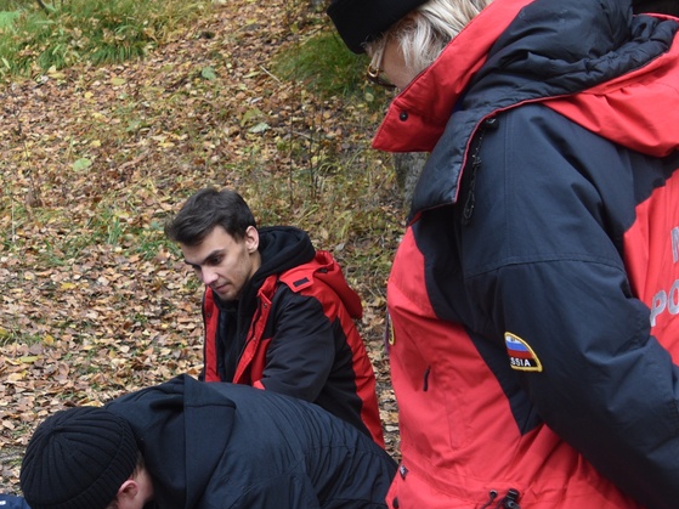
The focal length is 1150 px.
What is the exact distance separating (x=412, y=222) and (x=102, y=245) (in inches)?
262

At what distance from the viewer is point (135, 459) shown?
2.78 metres

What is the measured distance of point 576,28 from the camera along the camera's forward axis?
1.73m

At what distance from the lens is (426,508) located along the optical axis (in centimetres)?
182

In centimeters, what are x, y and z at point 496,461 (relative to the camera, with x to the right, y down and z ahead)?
(24, 31, 175)

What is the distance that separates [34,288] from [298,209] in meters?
1.92

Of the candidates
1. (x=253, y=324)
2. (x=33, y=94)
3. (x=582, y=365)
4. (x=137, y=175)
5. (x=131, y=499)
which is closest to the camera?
(x=582, y=365)

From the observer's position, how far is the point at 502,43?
1.73m

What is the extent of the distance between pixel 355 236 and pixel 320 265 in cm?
343

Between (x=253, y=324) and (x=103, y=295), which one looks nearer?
(x=253, y=324)

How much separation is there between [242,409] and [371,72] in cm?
144

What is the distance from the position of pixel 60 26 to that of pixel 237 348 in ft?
27.2

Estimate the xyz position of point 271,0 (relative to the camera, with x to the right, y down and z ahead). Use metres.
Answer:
(-0.66, -2.41, 11.11)

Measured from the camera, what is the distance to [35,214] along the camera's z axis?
8719 mm

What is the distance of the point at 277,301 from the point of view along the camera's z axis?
4258 mm

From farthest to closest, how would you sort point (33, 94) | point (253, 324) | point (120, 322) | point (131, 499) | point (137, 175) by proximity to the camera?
point (33, 94) > point (137, 175) > point (120, 322) > point (253, 324) > point (131, 499)

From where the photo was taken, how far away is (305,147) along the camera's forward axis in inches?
341

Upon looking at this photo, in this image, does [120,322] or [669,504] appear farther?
[120,322]

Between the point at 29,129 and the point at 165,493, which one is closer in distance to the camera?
the point at 165,493

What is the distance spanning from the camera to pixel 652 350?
5.31 ft

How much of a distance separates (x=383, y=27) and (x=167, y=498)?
1.54 m

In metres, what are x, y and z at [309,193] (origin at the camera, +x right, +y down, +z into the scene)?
(-0.22, -0.43, 8.19)

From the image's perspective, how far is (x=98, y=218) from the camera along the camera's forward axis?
851cm
